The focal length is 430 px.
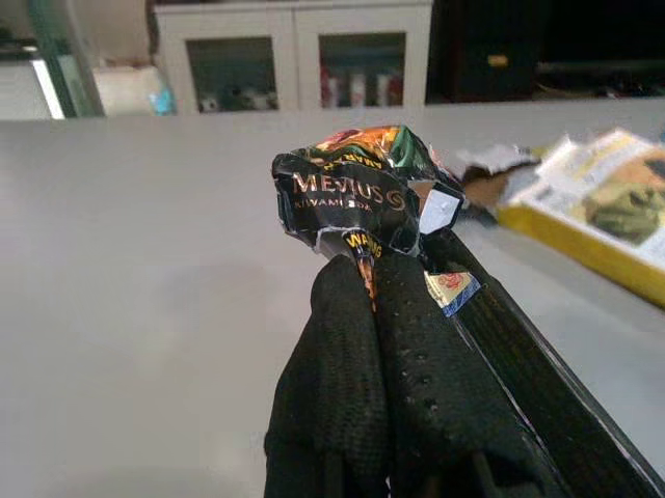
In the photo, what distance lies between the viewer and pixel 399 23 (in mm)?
1058

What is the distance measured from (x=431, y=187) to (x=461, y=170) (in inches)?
9.89

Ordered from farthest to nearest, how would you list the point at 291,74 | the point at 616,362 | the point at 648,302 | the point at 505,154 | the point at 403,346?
1. the point at 291,74
2. the point at 505,154
3. the point at 648,302
4. the point at 616,362
5. the point at 403,346

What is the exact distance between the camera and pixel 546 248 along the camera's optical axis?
0.993ft

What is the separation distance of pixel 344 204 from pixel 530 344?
2.16 inches

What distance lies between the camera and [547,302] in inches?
9.91

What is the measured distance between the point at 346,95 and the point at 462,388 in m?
1.198

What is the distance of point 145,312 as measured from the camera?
252 millimetres

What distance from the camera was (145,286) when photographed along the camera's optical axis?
0.900 ft

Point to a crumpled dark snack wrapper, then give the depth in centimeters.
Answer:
(353, 198), 10.8 centimeters

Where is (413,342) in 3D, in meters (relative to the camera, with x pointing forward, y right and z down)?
(0.065, 0.012, 0.015)

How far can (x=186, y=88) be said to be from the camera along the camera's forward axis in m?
1.092

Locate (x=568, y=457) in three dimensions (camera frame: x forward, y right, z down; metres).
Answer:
(0.083, 0.045, 0.041)

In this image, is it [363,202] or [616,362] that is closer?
[363,202]

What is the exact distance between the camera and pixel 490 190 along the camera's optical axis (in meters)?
0.330

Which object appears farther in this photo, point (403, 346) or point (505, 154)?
point (505, 154)

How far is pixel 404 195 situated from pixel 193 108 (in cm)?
113.6

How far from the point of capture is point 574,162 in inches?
12.30
